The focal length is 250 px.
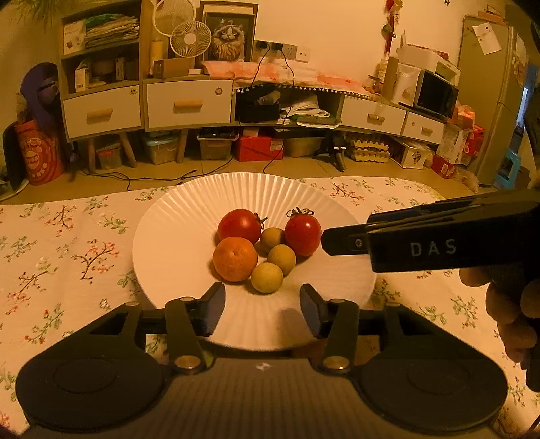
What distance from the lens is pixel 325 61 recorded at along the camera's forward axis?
115.7cm

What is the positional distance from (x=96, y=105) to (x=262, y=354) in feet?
3.606

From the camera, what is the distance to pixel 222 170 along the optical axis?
107.8cm

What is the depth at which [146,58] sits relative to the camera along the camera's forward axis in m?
0.782

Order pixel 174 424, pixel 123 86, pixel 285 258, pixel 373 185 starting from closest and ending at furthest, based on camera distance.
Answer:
pixel 174 424 → pixel 285 258 → pixel 373 185 → pixel 123 86

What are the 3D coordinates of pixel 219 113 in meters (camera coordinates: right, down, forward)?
(-0.183, -0.502, 0.980)

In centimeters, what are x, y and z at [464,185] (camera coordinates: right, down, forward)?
(154.0, -34.6, 142.6)

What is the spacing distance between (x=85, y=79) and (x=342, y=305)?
1187mm

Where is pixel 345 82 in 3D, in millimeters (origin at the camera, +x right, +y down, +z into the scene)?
(419, -752, 1062)

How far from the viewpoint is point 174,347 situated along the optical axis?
0.066 m

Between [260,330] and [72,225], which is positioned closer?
[260,330]

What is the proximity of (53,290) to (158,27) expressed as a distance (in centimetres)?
118.9

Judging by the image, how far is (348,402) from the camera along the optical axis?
4.4cm

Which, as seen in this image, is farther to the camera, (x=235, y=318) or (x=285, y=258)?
(x=285, y=258)

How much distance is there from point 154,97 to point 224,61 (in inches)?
14.91

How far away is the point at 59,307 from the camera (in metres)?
0.165

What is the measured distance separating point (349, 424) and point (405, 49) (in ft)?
5.861

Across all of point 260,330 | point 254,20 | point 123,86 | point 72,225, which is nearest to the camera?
point 260,330

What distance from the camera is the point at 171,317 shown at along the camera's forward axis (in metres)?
0.087

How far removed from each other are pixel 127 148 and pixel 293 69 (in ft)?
2.776

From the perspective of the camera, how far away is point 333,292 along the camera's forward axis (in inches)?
7.36

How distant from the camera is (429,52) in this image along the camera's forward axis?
916mm

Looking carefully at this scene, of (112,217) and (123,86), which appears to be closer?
(112,217)
